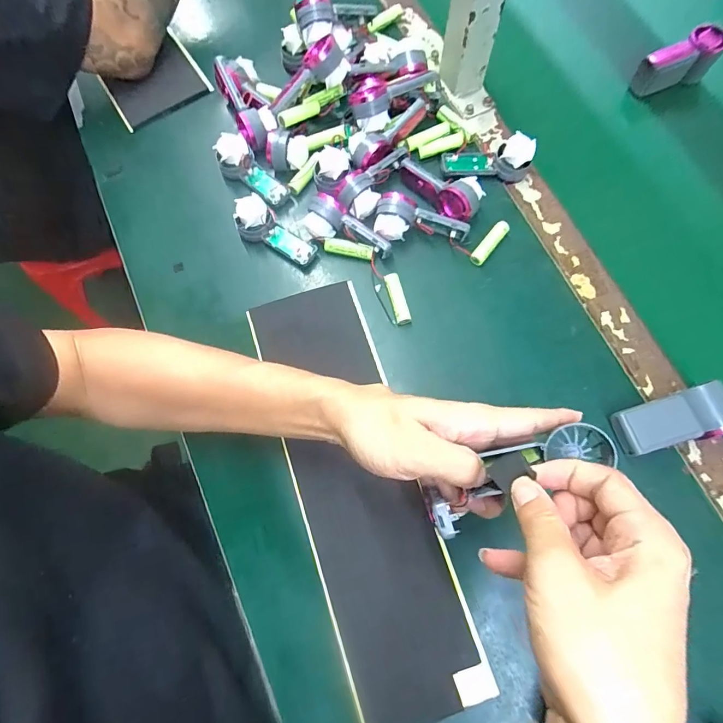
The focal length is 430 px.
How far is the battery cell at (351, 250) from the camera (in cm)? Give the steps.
Endpoints: (323, 243), (373, 254)
Actual span ≈ 5.2 cm
Apparent span = sqrt((373 - 323)^2 + (254 - 243)^2) = 51 px
Distance = focal length * actual span / apparent span = 430 * 5.2 / 51 = 43.8 cm
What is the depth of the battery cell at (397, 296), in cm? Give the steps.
Endpoints: (390, 273), (405, 324)
Actual span ≈ 5.2 cm
Apparent span = sqrt((405 - 390)^2 + (324 - 273)^2) = 53 px
Distance = focal length * actual span / apparent span = 430 * 5.2 / 53 = 42.2 cm
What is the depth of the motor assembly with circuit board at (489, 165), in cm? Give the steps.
Endpoints: (443, 175), (536, 147)
Actual span ≈ 10.0 cm
Apparent span = sqrt((536 - 443)^2 + (175 - 147)^2) = 97 px
Distance = focal length * actual span / apparent span = 430 * 10.0 / 97 = 44.3 cm
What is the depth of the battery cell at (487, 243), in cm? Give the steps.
Endpoints: (507, 222), (473, 263)
Actual span ≈ 5.4 cm
Apparent span = sqrt((507 - 473)^2 + (263 - 222)^2) = 53 px
Distance = focal length * actual span / apparent span = 430 * 5.4 / 53 = 43.8 cm
